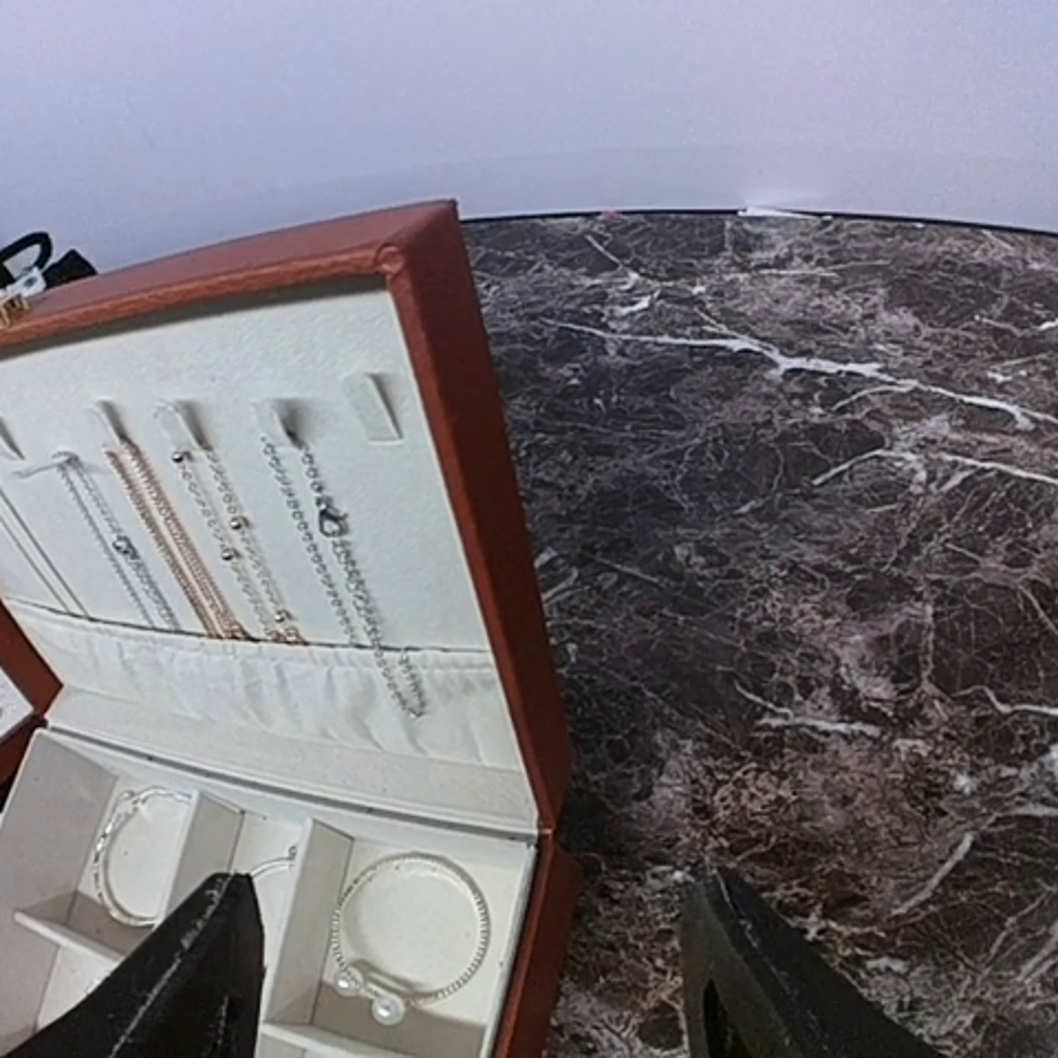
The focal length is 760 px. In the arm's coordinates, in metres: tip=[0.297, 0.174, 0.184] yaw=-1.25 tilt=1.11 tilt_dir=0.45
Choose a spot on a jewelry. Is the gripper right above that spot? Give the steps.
Jewelry: at (360, 979)
Where the gripper would land: (604, 976)
Offset right in the image ≈ -0.088 m
Offset up in the image ≈ 0.001 m
Image right, in the arm's axes = (cos(yaw), sin(yaw)) = (cos(-1.25), sin(-1.25)) = (0.315, -0.949)
Image up, in the arm's axes = (-sin(yaw), cos(yaw)) = (0.949, 0.315)
Move = offset right * image right + offset up * image up = -0.088 * (0.315, -0.949) + 0.001 * (0.949, 0.315) = (-0.027, 0.084) m
New position = tip + move = (0.297, 0.174) + (-0.027, 0.084) = (0.270, 0.258) m
Distance to move = sqrt((-0.027)^2 + 0.084^2) = 0.088 m
Lined up (within 0.02 m)? 0.088 >= 0.02, so no
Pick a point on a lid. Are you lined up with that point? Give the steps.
Lid: at (309, 364)
Where the gripper would land: (604, 976)
Offset right in the image ≈ -0.030 m
Offset up in the image ≈ 0.103 m
Image right, in the arm's axes = (cos(yaw), sin(yaw)) = (cos(-1.25), sin(-1.25)) = (0.315, -0.949)
Image up, in the arm's axes = (-sin(yaw), cos(yaw)) = (0.949, 0.315)
Move = offset right * image right + offset up * image up = -0.030 * (0.315, -0.949) + 0.103 * (0.949, 0.315) = (0.088, 0.061) m
New position = tip + move = (0.297, 0.174) + (0.088, 0.061) = (0.385, 0.235) m
Distance to move = sqrt(0.088^2 + 0.061^2) = 0.107 m
Lined up (within 0.02 m)? 0.107 >= 0.02, so no
